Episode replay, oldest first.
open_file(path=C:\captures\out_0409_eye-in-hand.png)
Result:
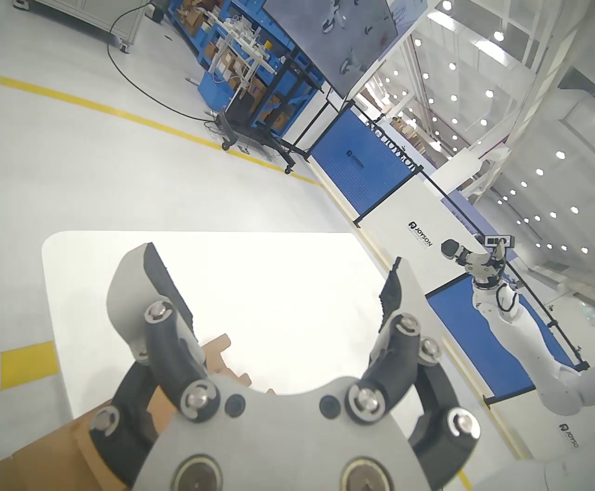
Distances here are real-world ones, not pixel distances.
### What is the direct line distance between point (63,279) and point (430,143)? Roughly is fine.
25 ft

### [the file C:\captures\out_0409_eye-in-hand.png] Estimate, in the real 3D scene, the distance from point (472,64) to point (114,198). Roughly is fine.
22 ft

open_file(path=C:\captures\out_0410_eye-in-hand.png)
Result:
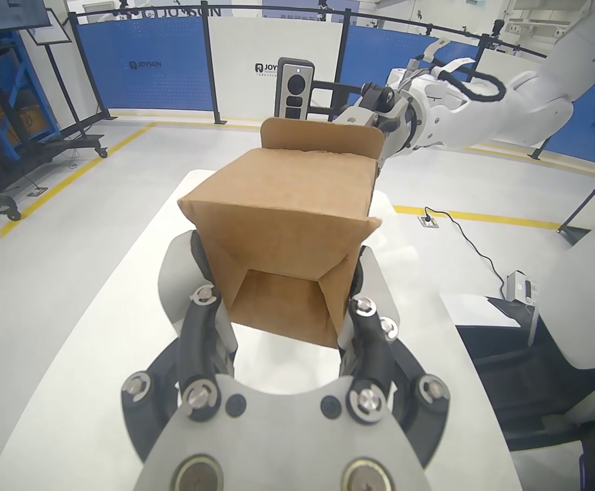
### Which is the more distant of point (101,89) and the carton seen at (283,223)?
point (101,89)

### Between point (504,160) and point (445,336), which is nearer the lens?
point (445,336)

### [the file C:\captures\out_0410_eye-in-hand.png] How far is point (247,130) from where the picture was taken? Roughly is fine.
9 ft

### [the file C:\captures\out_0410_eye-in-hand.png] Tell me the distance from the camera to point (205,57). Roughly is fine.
8 ft

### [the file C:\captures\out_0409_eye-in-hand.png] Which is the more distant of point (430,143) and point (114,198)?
point (430,143)

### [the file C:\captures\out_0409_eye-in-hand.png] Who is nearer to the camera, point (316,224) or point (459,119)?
point (316,224)

